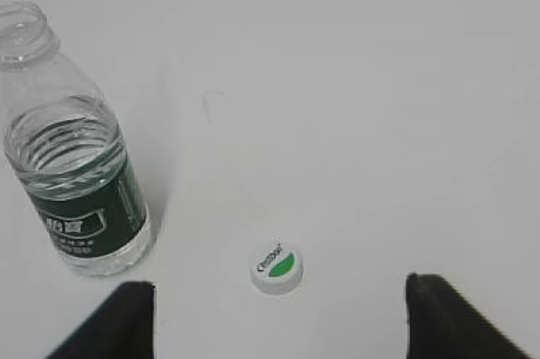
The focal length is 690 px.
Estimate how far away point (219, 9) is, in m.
0.592
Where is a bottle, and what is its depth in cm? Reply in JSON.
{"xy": [60, 130], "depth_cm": 34.3}
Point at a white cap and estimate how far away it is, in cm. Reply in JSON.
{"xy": [276, 263], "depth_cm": 40.5}
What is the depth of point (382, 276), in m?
0.412
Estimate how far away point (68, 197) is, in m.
0.361
